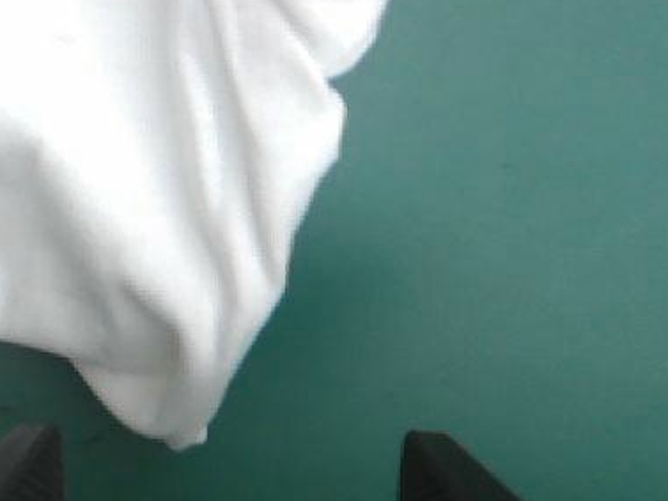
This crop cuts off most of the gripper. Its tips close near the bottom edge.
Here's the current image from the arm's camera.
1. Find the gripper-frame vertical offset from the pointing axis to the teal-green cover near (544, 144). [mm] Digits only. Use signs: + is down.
-32
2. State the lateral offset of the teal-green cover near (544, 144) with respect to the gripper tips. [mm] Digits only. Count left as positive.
-65
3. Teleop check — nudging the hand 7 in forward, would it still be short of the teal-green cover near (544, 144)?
No
